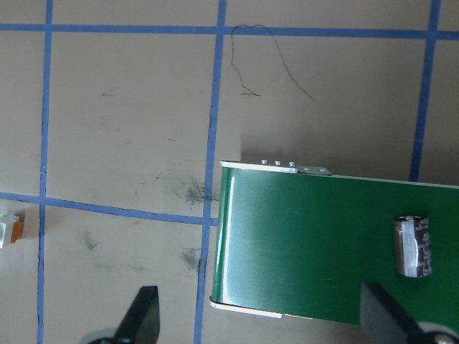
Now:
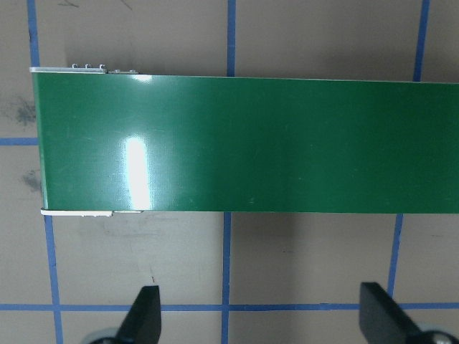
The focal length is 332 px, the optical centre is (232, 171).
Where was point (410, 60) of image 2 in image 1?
out of view
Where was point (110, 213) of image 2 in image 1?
[280, 315]
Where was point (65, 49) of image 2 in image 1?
[241, 136]
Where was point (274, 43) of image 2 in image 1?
out of view
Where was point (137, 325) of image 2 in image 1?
on the gripper
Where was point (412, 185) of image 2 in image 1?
out of view
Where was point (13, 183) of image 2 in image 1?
[172, 259]
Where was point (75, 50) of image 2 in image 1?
[251, 137]
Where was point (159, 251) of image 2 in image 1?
out of view
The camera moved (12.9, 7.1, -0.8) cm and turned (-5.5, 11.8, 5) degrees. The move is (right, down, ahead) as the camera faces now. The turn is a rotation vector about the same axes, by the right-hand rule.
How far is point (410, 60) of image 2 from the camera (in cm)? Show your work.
In image 1: out of view, so can't triangulate
Estimated depth ≈ 42.7 cm
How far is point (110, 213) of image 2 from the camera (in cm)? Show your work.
In image 1: (280, 315)
Lens distortion: small
With the camera's turn undone = (280, 315) rotated by (5.5, -11.8, -5) degrees = (221, 276)
Parallax in x = 221 - 110 = 111 px
Pixels from centre = 221 - 232 = -11 px
Depth = (focal length × move right - pixels from centre × move ahead) / parallax = (332 × 12.9 - (-11) × (-0.8)) / 111 = (4282.8 - 8.8) / 111 = 4274 / 111 = 38.5 cm
